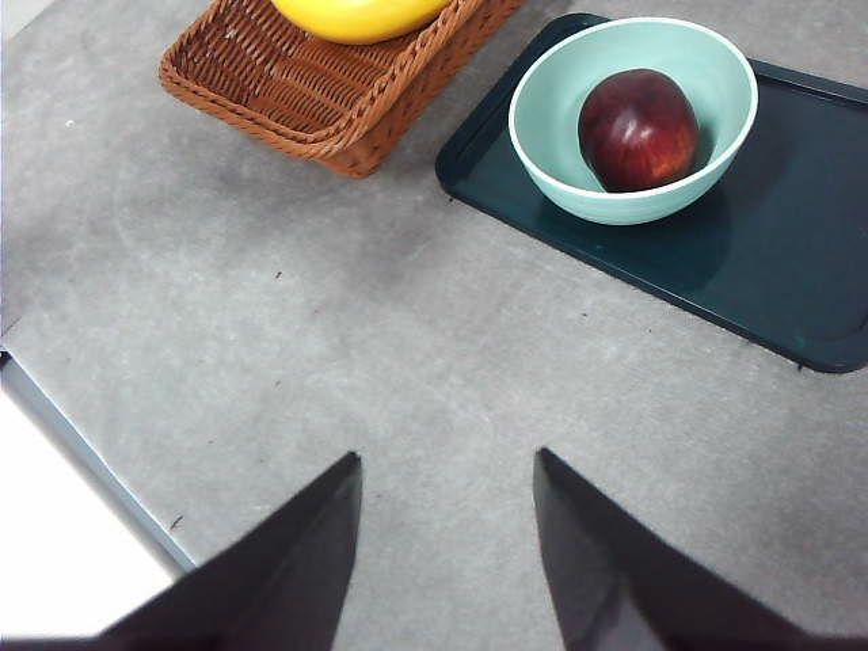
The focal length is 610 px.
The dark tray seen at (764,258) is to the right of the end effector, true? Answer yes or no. yes
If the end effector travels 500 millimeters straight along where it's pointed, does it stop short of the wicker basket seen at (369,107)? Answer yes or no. no
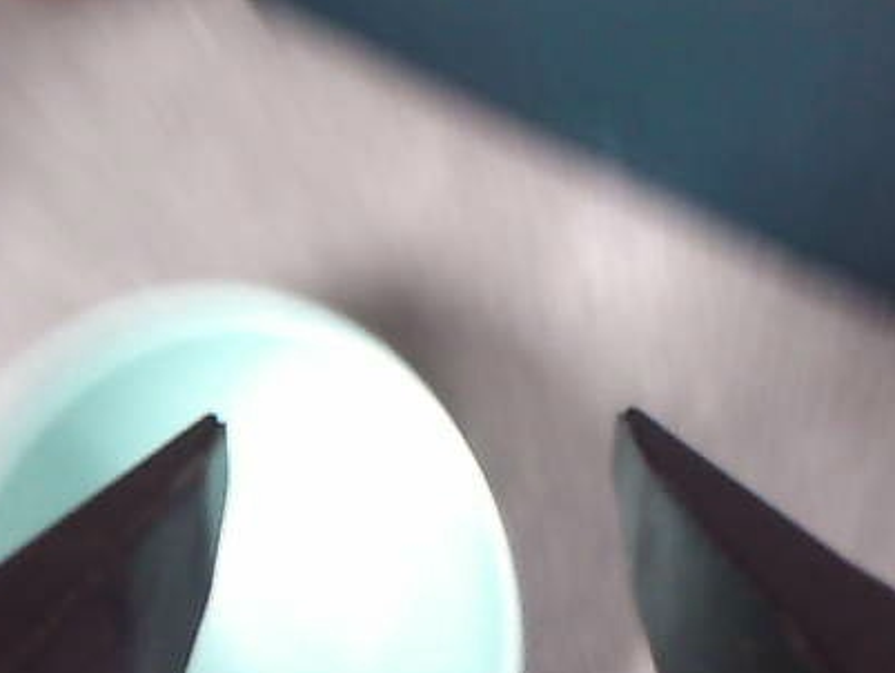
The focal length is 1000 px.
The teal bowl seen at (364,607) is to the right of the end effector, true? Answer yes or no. no
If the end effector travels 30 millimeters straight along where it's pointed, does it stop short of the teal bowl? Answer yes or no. yes
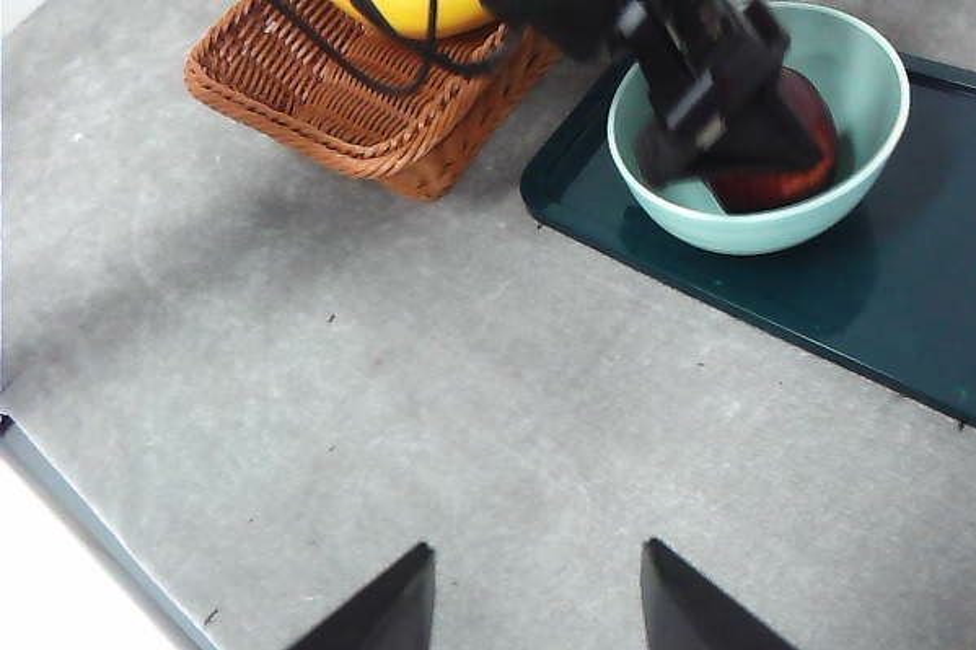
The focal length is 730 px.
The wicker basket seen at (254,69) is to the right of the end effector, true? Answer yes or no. no
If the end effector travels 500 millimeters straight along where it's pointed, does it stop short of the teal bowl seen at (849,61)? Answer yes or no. no
